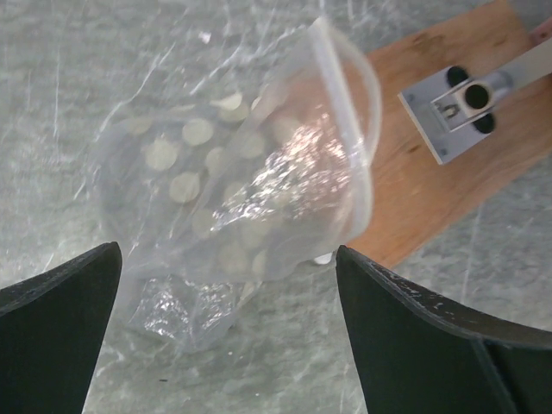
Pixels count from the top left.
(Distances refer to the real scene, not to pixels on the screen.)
- the spot at pixel column 213, row 19 to the spot at pixel column 331, row 173 dist: 25.4 centimeters.
- the spot at pixel column 449, row 249 z distance from camera: 44.8 centimeters.
- the spot at pixel column 331, row 173 camera depth: 24.6 centimeters.
- the spot at pixel column 125, row 139 camera depth: 33.3 centimeters.
